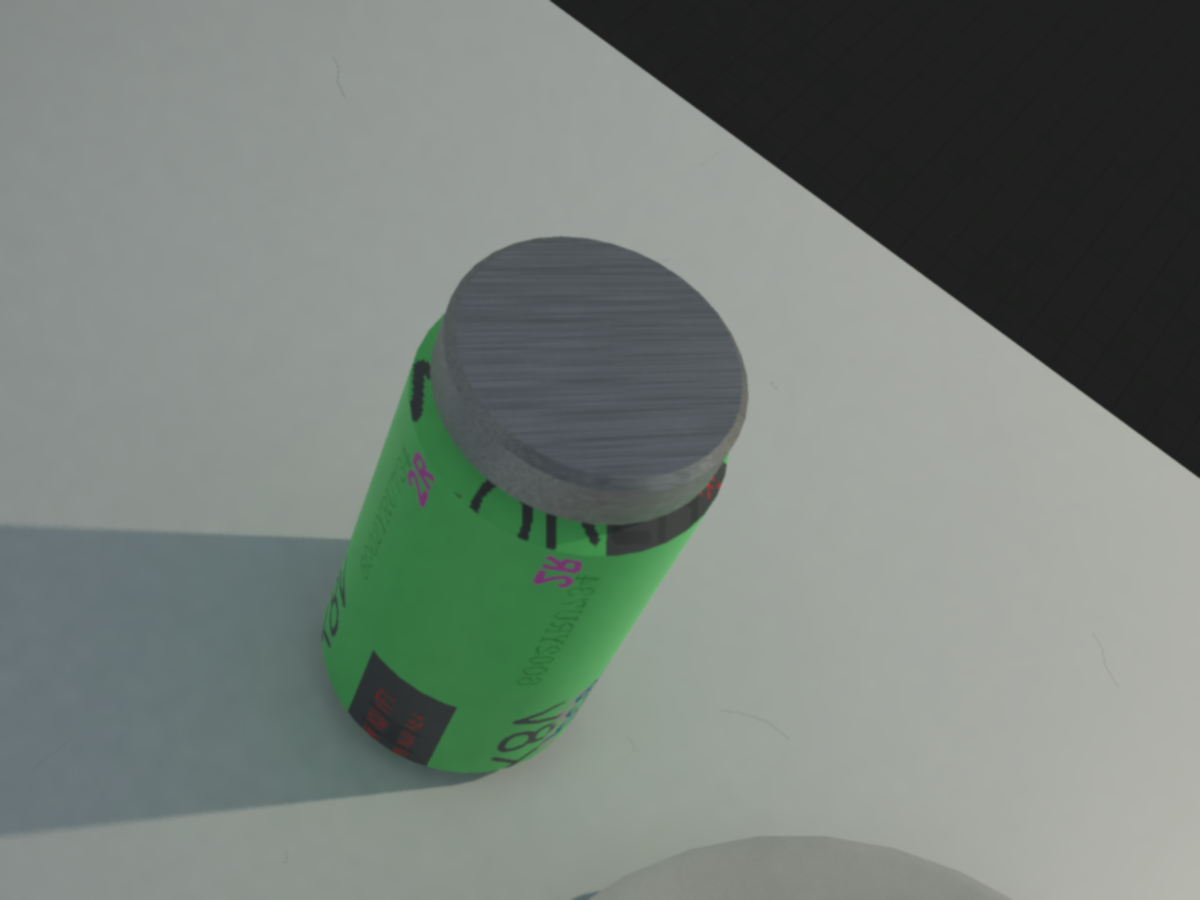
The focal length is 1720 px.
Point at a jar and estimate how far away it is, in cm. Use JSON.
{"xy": [529, 499], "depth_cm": 31.6}
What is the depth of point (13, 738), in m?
0.380
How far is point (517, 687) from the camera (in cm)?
36.7
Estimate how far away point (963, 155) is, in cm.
182.2
